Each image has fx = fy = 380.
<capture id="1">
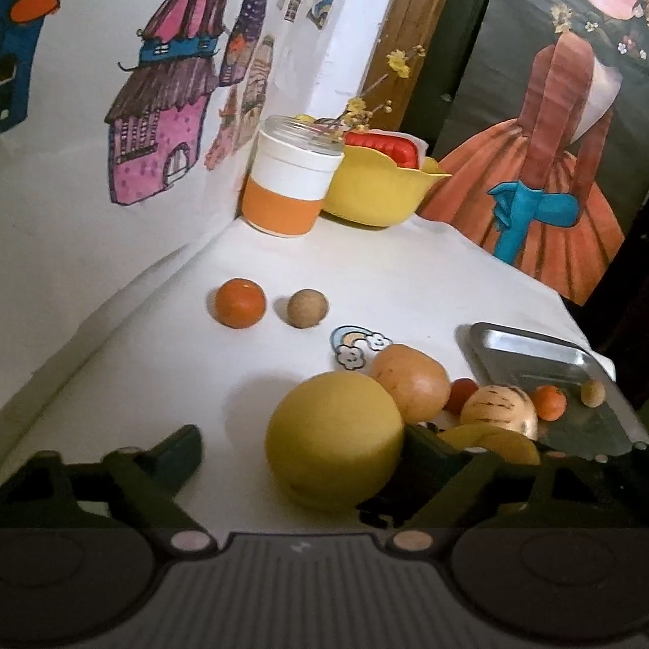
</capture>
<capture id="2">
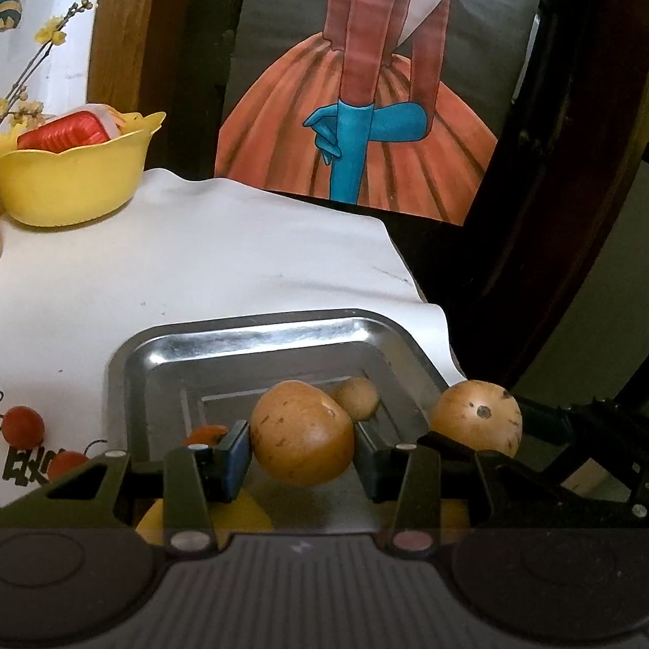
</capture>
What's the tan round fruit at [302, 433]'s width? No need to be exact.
40 mm
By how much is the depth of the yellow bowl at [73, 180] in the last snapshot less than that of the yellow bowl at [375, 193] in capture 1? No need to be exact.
114 mm
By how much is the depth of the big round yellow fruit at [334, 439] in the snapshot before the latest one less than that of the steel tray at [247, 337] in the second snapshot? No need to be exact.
121 mm
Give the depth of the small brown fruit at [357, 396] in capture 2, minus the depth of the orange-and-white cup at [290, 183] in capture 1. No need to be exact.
-112 mm
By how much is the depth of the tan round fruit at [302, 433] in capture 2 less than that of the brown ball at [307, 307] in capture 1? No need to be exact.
108 mm
